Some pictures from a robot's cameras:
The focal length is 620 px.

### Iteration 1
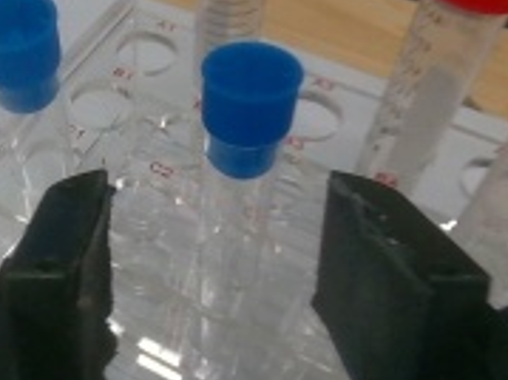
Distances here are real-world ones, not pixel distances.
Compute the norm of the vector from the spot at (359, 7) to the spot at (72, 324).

About 12.4 inches, straight-line.

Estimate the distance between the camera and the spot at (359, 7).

The spot at (359, 7) sits about 13.9 inches away.

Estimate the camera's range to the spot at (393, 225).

I'd say 3.4 inches.


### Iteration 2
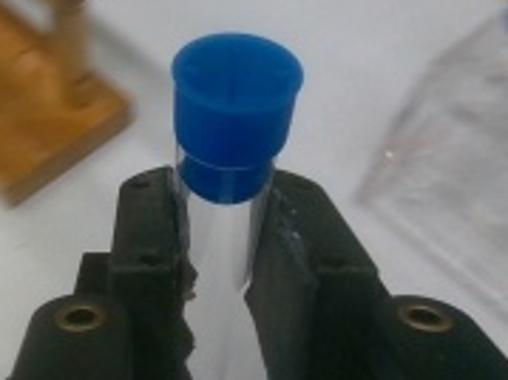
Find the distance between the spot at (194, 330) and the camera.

Its depth is about 3.7 inches.

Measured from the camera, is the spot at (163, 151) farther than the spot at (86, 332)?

yes

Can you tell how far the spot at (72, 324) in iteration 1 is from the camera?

Looks like 2.7 inches.


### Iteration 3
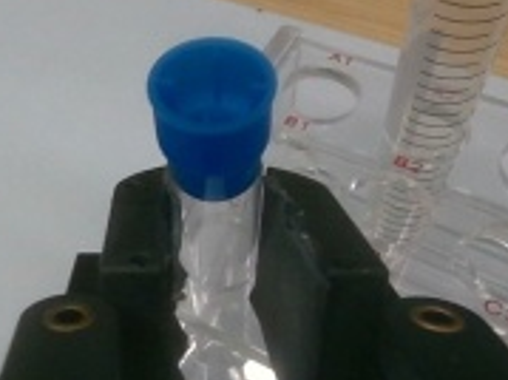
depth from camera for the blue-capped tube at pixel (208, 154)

2.9 inches, roughly.

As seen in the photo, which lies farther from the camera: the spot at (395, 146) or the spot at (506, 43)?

The spot at (506, 43) is further away.


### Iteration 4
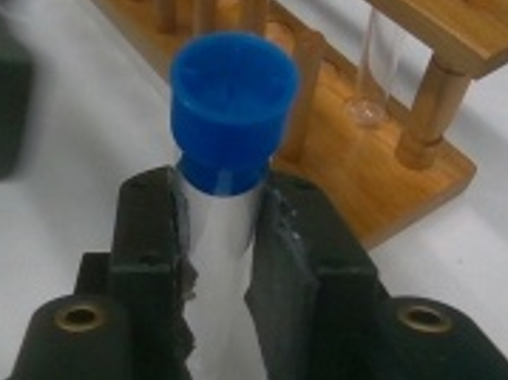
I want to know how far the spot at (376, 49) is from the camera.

Maybe 9.1 inches.

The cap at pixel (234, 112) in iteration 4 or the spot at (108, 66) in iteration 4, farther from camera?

The spot at (108, 66) in iteration 4, I'd say.

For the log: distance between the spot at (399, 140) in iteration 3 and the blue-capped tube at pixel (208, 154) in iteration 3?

Just about 2.7 inches.


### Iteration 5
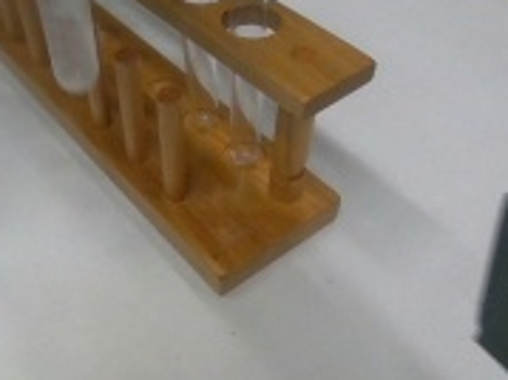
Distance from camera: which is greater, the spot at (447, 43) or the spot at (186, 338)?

Probably the spot at (447, 43).

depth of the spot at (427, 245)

11.0 inches, roughly.

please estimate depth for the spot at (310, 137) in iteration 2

That's 11.0 inches.

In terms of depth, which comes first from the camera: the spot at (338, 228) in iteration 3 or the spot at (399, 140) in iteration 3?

It's the spot at (338, 228) in iteration 3.

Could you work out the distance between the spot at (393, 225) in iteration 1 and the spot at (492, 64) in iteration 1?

roughly 10.9 inches

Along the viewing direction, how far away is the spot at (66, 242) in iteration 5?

Depth: 10.4 inches.

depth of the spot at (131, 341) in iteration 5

9.2 inches from the camera.

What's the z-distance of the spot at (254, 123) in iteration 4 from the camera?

Approximately 2.7 inches.

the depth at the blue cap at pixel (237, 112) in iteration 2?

Estimated at 2.6 inches.

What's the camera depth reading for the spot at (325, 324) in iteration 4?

Depth: 2.8 inches.

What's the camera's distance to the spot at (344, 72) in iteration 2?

It's about 12.1 inches away.

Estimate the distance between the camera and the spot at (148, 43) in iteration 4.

The camera is 11.0 inches from the spot at (148, 43) in iteration 4.

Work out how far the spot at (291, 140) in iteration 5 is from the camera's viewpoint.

Depth: 9.5 inches.

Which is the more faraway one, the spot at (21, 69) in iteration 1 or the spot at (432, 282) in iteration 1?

The spot at (21, 69) in iteration 1 is farther.

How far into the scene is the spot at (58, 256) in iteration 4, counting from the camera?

Close to 8.9 inches.

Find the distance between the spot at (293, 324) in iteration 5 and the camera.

Approximately 9.7 inches.

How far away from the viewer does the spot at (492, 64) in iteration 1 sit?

Approximately 13.2 inches.

